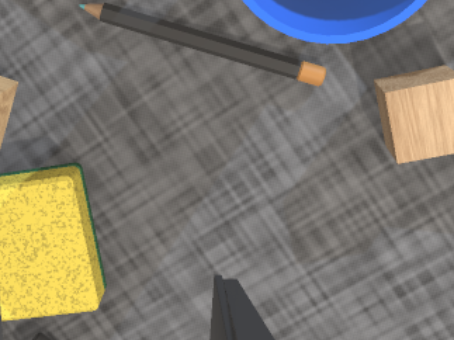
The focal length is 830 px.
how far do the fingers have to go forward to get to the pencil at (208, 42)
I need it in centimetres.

around 26.4 cm

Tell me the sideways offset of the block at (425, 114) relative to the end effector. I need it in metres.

right: 0.143 m

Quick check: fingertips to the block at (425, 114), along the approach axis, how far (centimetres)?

around 21.8 cm

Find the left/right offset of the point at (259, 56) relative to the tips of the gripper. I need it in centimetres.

right: 7.4 cm

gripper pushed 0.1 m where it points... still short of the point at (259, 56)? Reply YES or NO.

YES

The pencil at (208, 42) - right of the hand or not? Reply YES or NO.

YES

